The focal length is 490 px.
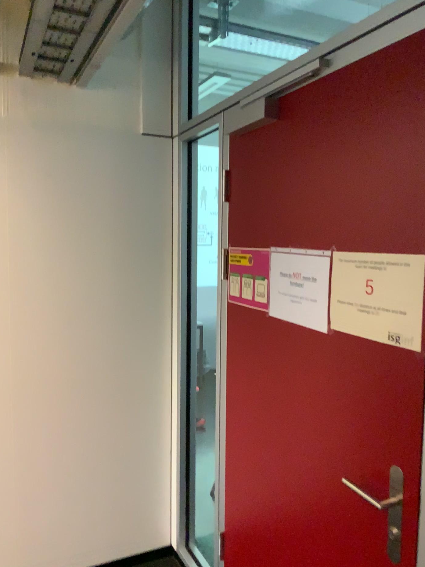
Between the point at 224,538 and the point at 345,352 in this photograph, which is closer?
the point at 345,352

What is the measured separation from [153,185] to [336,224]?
4.15 feet

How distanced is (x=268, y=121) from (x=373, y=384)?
0.91 metres

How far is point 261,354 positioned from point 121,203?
3.48 ft

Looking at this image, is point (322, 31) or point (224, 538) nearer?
point (224, 538)

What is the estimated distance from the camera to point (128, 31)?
225cm

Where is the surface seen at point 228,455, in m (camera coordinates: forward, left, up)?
(1.94, -0.07, -0.68)

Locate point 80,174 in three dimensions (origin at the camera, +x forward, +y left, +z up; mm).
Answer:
(2196, 599, 496)

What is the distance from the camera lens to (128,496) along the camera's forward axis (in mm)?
2428

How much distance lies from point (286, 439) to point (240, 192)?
87 centimetres

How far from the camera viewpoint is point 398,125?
1.09 meters

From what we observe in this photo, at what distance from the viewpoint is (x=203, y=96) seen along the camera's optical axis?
2484 millimetres

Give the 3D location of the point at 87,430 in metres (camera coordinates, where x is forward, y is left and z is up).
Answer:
(2.31, 0.59, -0.69)

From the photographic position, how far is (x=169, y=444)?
2.47 m

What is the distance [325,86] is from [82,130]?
126 cm

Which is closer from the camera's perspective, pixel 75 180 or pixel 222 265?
pixel 222 265

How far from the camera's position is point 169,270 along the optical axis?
240 centimetres

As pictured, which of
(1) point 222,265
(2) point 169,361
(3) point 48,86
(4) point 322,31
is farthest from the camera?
(4) point 322,31

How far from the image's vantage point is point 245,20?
3.00m

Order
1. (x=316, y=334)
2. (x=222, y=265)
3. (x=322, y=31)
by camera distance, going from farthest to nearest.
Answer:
(x=322, y=31), (x=222, y=265), (x=316, y=334)

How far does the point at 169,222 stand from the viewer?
237 cm

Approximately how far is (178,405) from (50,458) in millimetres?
629

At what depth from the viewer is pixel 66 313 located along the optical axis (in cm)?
222
